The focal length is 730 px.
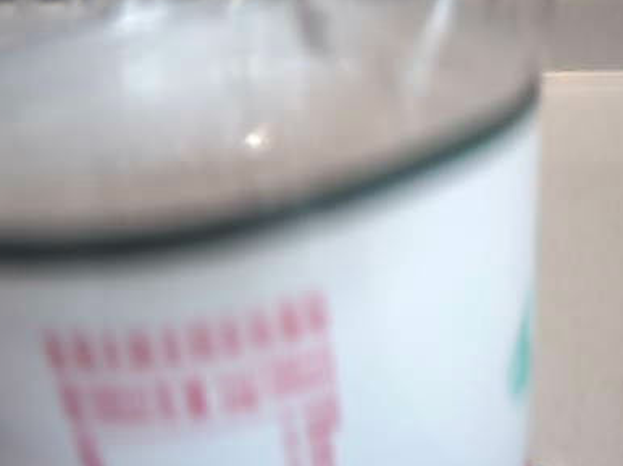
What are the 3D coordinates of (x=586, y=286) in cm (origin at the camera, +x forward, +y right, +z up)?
(25.6, 9.6, -1.8)

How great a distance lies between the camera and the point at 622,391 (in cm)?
21.0

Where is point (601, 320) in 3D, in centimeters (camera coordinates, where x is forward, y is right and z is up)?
(23.9, 9.4, -2.8)

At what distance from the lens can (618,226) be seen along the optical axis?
28.8 centimetres

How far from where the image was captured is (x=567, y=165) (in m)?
0.341

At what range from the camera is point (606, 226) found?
289mm

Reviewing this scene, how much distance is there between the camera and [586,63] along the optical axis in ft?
1.415

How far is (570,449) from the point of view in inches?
7.63

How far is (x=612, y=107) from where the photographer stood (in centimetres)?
39.7

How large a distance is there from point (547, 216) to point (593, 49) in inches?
6.85

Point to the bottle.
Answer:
(244,310)

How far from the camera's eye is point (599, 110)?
0.395 m
